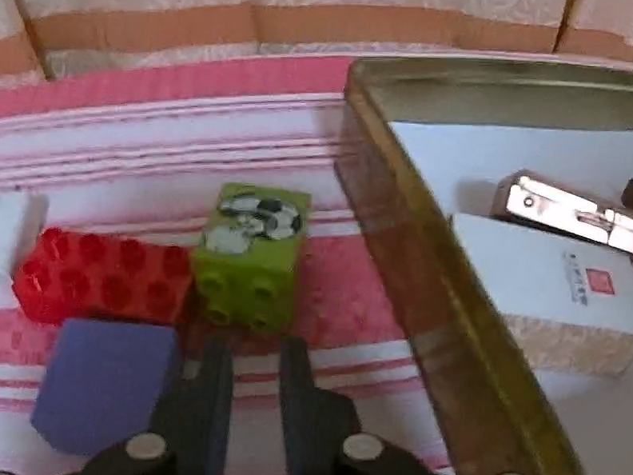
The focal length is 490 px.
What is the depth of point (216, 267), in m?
0.148
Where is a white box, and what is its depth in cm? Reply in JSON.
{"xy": [564, 300], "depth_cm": 13.0}
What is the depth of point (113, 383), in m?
0.130
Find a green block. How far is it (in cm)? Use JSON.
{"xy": [252, 256], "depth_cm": 14.6}
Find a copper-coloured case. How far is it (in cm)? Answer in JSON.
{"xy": [580, 216], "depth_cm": 14.9}
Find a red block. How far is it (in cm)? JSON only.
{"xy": [101, 276], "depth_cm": 16.0}
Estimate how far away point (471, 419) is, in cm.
11.5
